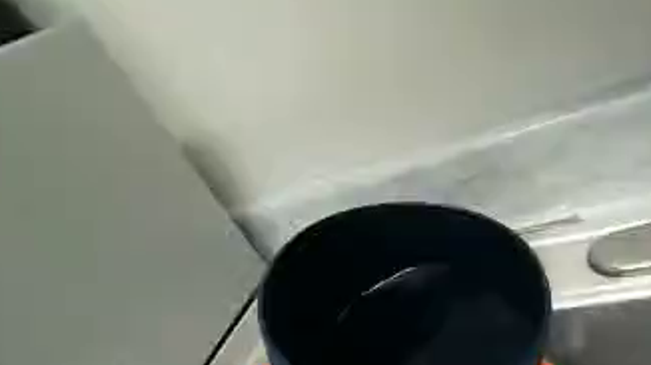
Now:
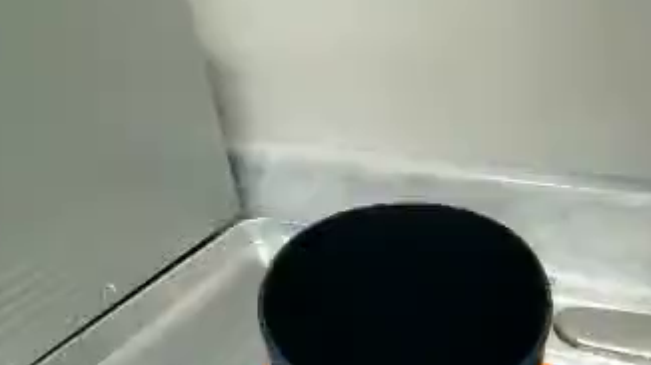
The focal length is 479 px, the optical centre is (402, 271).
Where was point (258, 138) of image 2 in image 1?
[259, 197]
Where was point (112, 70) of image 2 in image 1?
[102, 192]
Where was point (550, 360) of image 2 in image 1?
[591, 301]
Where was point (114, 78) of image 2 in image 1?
[106, 198]
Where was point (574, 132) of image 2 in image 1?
[537, 65]
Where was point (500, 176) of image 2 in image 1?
[483, 138]
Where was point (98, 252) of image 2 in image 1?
[152, 352]
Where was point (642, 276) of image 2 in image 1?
out of view
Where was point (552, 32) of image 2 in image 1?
out of view
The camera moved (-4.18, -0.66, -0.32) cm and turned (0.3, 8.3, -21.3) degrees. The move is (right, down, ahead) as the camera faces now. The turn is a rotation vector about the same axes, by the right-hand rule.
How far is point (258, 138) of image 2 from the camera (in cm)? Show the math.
Same point in image 1: (259, 197)
Lens distortion: small
Without the rotation = (259, 197) rotated by (-0.3, -8.3, 21.3) degrees = (220, 133)
Shift in x = 220 - 258 = -38 px
Pixels from centre = 220 - 402 = -182 px
Depth = (focal length × move right - pixels from centre × move ahead) / shift = (479 × (-4.18) - (-182) × (-0.32)) / (-38) = (-2002.22 - 58.24) / (-38) = -2060.46 / (-38) = 54.2 cm
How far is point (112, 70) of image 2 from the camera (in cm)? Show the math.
Same point in image 1: (102, 192)
Lens distortion: small
Without the rotation = (102, 192) rotated by (-0.3, -8.3, 21.3) degrees = (54, 59)
Shift in x = 54 - 112 = -58 px
Pixels from centre = 54 - 402 = -348 px
Depth = (focal length × move right - pixels from centre × move ahead) / shift = (479 × (-4.18) - (-348) × (-0.32)) / (-58) = (-2002.22 - 111.36) / (-58) = -2113.58 / (-58) = 36.4 cm
